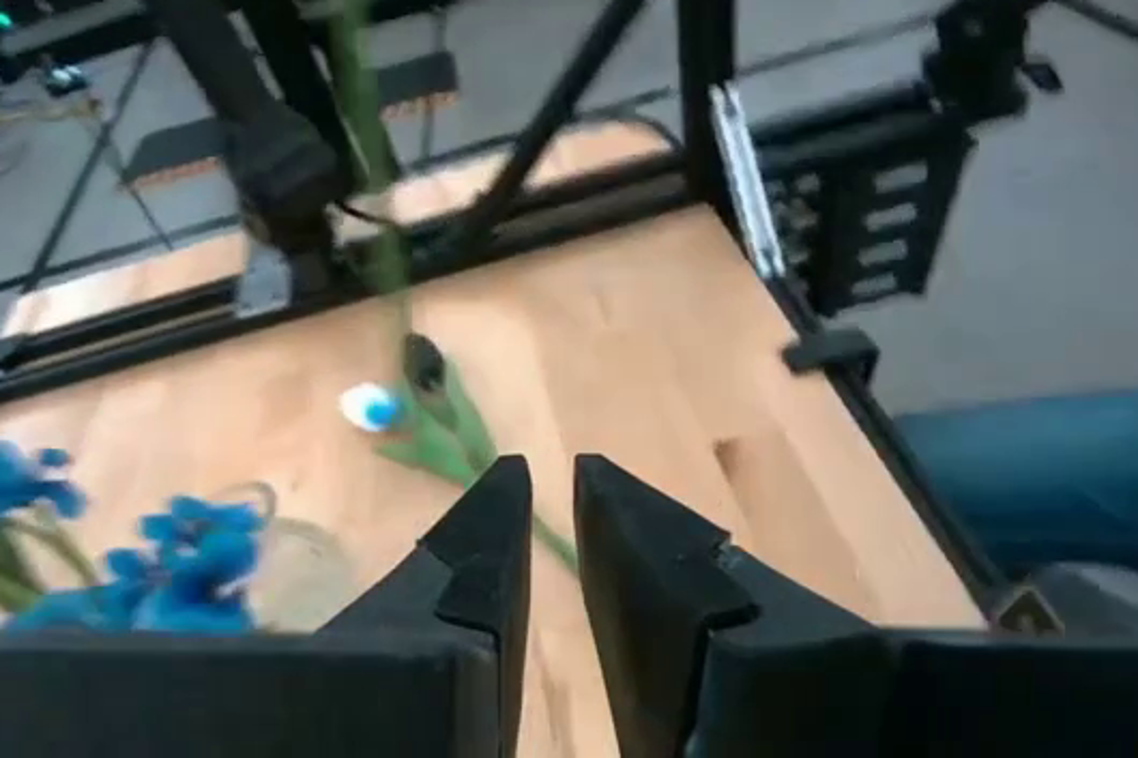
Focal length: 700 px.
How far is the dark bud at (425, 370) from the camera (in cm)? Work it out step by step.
Actual size ≈ 4.3 cm
Edge pixels: (425, 338), (425, 391)
Size in the image = 391 − 338 = 53 px
Distance = focal length × actual size ÷ size in the image = 700 × 4.3 ÷ 53 = 56.8 cm
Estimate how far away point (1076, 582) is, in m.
0.308
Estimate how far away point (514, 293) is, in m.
0.607
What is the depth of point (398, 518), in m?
0.479
